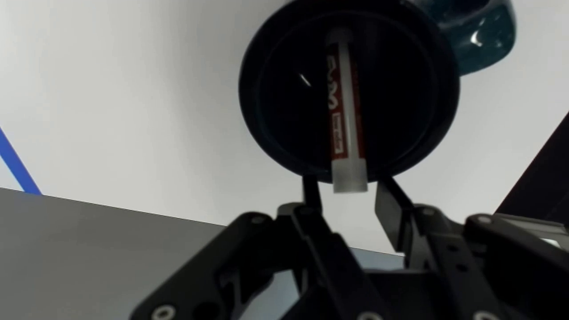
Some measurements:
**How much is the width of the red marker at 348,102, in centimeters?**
1.6

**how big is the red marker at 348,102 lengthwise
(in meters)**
0.089

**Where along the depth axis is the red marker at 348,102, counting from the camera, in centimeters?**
17.1

